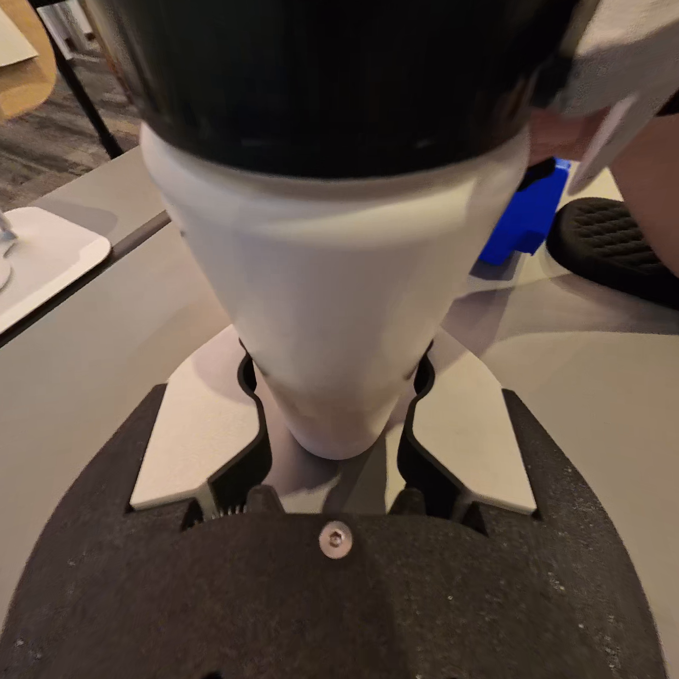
How far is the black screw lid at pixel <330, 73> away from the grey table at pixel <92, 367> (cm)?
Answer: 28.4 cm.
I want to know how far the grey table at pixel <92, 367> is from the camera. I need it in cm.
Answer: 22.9 cm.
Which has the larger distance to the camera, the white bottle at pixel <330, 275> or point <658, 330>?
Answer: Point <658, 330>.
